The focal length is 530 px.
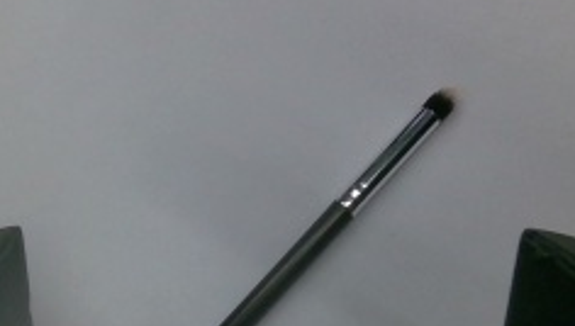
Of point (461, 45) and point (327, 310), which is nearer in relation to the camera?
point (327, 310)

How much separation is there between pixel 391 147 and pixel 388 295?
0.046m

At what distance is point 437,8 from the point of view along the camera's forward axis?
18.8 cm

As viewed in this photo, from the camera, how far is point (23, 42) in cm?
19.4

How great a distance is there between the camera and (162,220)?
0.164m

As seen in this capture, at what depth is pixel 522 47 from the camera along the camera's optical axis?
0.181 metres

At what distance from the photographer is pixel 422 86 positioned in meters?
0.177

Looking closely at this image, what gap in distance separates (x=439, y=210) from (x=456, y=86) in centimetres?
4.1

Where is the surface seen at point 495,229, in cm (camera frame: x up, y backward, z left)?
(-2.0, -15.9, -5.9)

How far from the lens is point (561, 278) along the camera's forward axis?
3.39 inches

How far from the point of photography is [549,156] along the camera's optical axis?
16.6cm

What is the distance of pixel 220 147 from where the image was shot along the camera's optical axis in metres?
0.173

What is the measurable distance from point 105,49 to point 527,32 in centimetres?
14.1

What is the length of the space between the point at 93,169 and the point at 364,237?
9.1cm

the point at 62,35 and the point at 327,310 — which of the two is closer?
the point at 327,310

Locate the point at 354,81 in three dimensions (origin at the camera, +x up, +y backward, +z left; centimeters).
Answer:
(2.6, -17.9, -2.1)

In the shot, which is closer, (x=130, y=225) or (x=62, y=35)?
(x=130, y=225)

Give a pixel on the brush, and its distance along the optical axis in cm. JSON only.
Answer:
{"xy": [276, 285], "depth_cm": 15.3}
